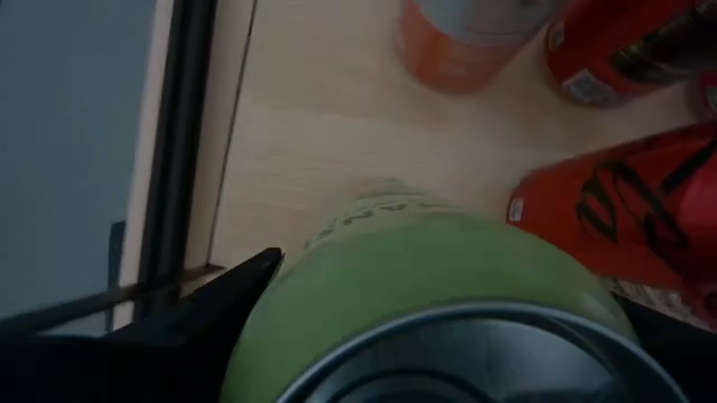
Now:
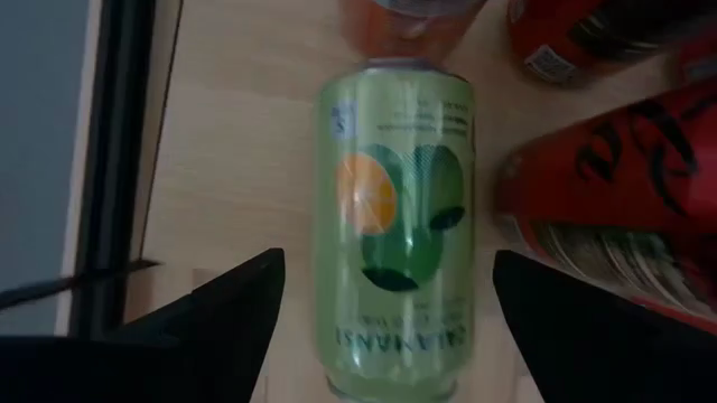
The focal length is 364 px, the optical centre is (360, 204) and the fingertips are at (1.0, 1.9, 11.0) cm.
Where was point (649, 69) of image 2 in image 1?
[675, 92]
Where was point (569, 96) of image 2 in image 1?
[602, 116]
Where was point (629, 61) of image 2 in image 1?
[659, 83]
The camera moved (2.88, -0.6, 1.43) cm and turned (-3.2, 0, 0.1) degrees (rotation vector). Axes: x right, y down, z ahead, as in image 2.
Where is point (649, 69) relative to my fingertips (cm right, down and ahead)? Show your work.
Same point in image 1: (675, 92)
Lens distortion: small
Without the rotation = (675, 92) rotated by (3.2, 0, -0.1) degrees = (681, 69)
Shift in x = 681 - 649 = 32 px
Pixels from centre = 681 - 360 = 321 px
Depth = (focal length * move right - pixels from centre * move ahead) / shift = (364 * 2.88 - 321 * 1.43) / 32 = (1048.32 - 459.03) / 32 = 589.29 / 32 = 18.4 cm
Right of the camera ≈ 14.8 cm
Down from the camera ≈ -7.0 cm
From the fingertips = (right, down, depth) - fingertips = (14.8, -7.0, 18.4) - (1.0, 1.9, 11.0) = (13.8, -8.9, 7.4) cm
Would closing now pinch that exact spot? no
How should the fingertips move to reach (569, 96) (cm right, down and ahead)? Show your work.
Same point in image 1: (602, 116)
Lens distortion: small
Without the rotation = (602, 116) rotated by (3.2, 0, -0.1) degrees = (606, 94)
Shift in x = 606 - 569 = 37 px
Pixels from centre = 606 - 360 = 246 px
Depth = (focal length * move right - pixels from centre * move ahead) / shift = (364 * 2.88 - 246 * 1.43) / 37 = (1048.32 - 351.78) / 37 = 696.54 / 37 = 18.8 cm
Right of the camera ≈ 10.9 cm
Down from the camera ≈ -5.7 cm
From the fingertips = (right, down, depth) - fingertips = (10.9, -5.7, 18.8) - (1.0, 1.9, 11.0) = (9.9, -7.6, 7.8) cm
Would closing now pinch that exact spot? no
